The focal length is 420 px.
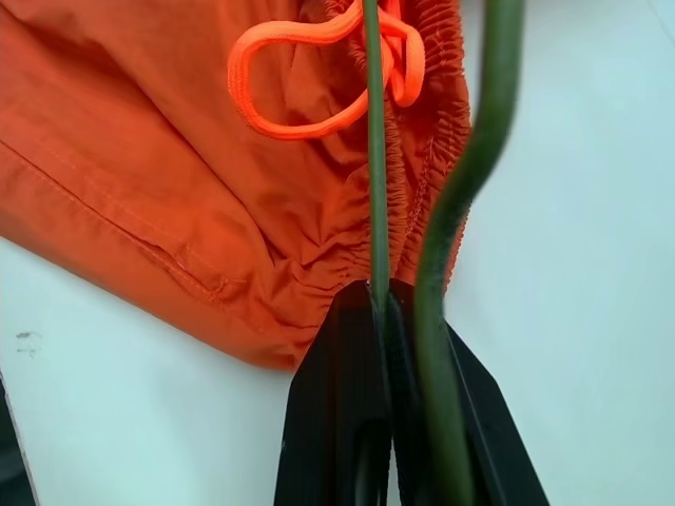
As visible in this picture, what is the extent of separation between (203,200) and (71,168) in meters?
0.043

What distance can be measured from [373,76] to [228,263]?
0.214ft

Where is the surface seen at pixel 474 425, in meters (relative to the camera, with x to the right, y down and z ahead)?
(0.021, 0.026, 0.062)

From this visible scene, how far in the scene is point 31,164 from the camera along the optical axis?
12.9cm

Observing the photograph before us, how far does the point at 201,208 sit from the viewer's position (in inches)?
5.16

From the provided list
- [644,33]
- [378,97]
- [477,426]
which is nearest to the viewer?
[477,426]

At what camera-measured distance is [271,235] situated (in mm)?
127

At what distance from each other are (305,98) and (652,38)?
238 mm

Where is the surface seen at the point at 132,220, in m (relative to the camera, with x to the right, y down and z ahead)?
(-0.061, -0.010, 0.126)

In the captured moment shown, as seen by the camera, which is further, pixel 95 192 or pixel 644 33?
pixel 644 33

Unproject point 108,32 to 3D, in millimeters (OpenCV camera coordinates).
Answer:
(-75, -73, 136)

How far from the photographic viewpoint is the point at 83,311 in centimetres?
13.0

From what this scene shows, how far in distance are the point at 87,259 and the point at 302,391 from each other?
0.091m

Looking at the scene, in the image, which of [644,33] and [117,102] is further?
[644,33]

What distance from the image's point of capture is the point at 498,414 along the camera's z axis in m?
0.063

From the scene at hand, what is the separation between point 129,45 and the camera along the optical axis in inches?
5.34

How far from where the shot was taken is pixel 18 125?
0.437 ft

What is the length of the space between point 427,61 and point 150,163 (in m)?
0.091

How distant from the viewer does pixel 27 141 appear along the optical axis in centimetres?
13.1

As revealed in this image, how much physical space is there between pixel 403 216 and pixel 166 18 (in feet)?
0.347

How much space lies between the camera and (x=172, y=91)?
0.448 feet

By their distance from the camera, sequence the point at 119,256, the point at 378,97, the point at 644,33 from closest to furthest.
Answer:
the point at 378,97 < the point at 119,256 < the point at 644,33

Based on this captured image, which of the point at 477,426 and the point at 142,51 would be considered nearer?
the point at 477,426
